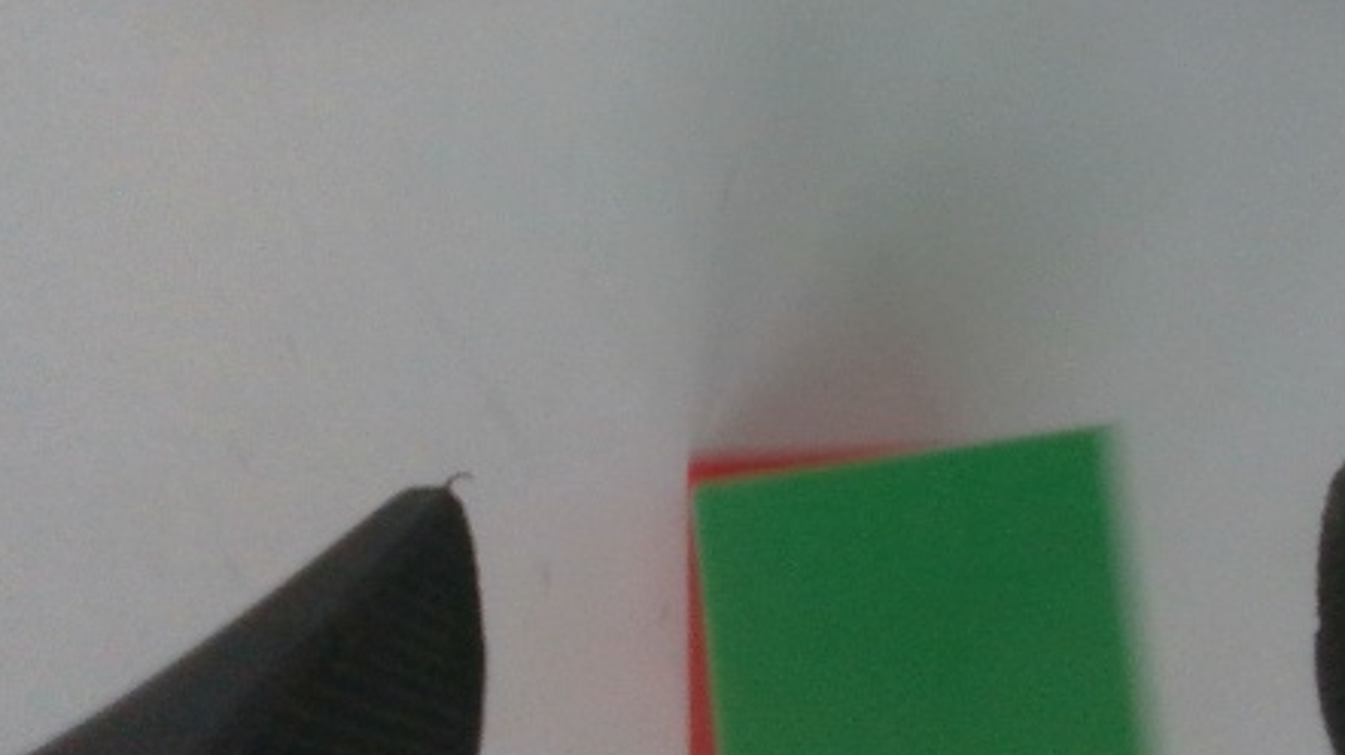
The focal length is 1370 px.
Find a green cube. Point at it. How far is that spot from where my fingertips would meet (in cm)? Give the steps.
Where the fingertips would meet: pixel (910, 563), depth ~ 11.9 cm
Green cube: pixel (917, 619), depth ~ 16.5 cm
Ahead = object depth - fingertip depth = 16.5 - 11.9 = 4.6 cm
Right of the fingertips ~ 0.2 cm
Down from the fingertips ~ 1.8 cm
Total distance = sqrt(ahead**2 + right**2 + down**2) = sqrt(4.6**2 + 0.2**2 + 1.8**2) = 4.9 cm
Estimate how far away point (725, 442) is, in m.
0.26
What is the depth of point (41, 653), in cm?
23.8
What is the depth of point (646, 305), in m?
0.26
